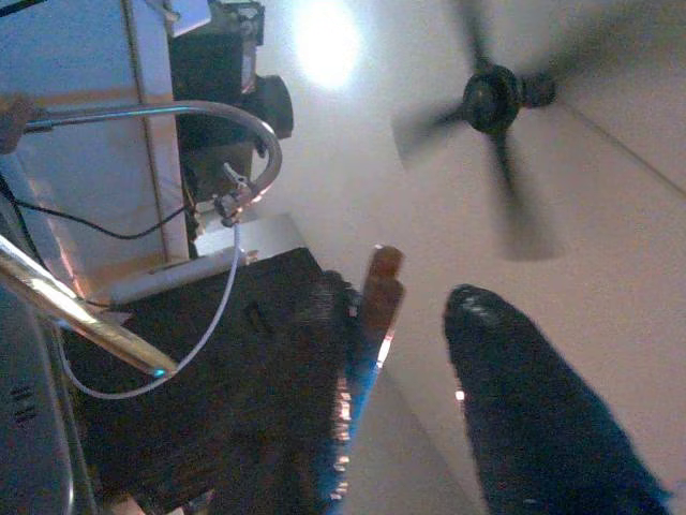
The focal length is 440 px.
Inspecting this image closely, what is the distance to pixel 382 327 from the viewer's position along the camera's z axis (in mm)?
93

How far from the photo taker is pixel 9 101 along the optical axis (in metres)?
0.471

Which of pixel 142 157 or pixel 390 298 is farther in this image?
pixel 142 157

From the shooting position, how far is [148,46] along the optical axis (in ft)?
1.639

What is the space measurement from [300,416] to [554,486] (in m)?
0.037

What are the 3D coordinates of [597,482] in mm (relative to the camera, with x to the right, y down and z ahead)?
(34, 30, 58)

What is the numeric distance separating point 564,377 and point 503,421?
1.2 centimetres

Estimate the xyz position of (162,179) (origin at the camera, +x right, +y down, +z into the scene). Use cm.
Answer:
(-27.9, -12.7, 65.2)

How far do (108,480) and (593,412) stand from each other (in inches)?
25.72

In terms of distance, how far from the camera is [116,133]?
1.912 ft

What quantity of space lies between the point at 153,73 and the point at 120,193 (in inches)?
8.39

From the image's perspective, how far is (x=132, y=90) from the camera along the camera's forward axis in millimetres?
537

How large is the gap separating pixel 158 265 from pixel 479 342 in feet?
2.651

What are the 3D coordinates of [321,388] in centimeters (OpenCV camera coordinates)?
(-0.4, 2.0, 6.8)

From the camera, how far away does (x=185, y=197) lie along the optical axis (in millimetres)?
690

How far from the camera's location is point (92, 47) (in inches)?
18.87

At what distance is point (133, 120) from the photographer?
1.893 ft

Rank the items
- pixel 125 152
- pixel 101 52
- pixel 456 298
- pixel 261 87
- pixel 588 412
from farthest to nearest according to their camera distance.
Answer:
pixel 261 87 > pixel 125 152 > pixel 101 52 > pixel 456 298 > pixel 588 412

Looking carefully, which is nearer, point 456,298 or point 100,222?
point 456,298

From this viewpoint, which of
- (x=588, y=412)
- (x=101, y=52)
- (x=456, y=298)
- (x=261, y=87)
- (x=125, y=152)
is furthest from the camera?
(x=261, y=87)

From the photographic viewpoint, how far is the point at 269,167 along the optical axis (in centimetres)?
51.4

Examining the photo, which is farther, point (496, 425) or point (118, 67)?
point (118, 67)

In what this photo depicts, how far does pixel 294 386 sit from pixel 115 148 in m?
0.642
